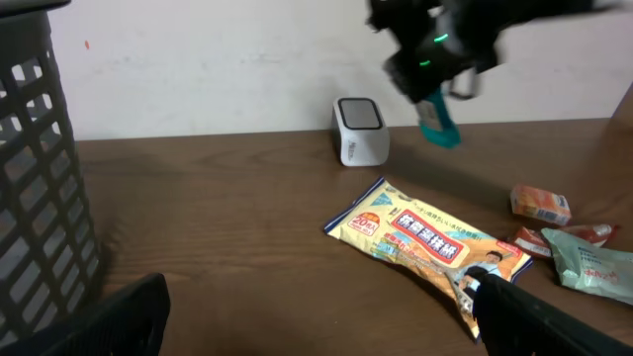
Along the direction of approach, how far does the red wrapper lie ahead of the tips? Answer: The along-axis distance from the fingertips to the red wrapper works out to 26.5 cm.
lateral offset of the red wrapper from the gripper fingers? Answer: In the left-right direction, the red wrapper is displaced from the claw by 27.0 cm to the right.
